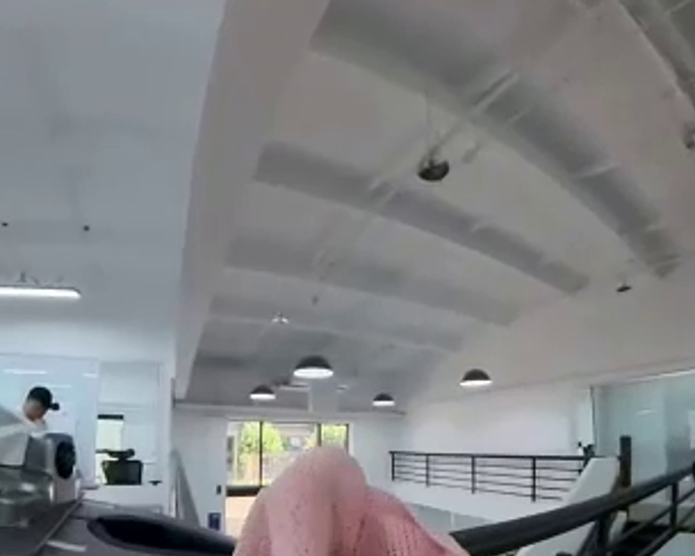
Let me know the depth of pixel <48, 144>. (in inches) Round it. Pixel <48, 144> sits about 104 inches away.
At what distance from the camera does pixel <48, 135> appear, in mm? Roughly 2563 millimetres.
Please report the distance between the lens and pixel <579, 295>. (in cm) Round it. Around 565 centimetres.
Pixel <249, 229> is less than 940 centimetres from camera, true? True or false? true
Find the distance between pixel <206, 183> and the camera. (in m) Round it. Estimated at 1.29 metres.
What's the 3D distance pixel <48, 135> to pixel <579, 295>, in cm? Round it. Straight line: 741 centimetres.
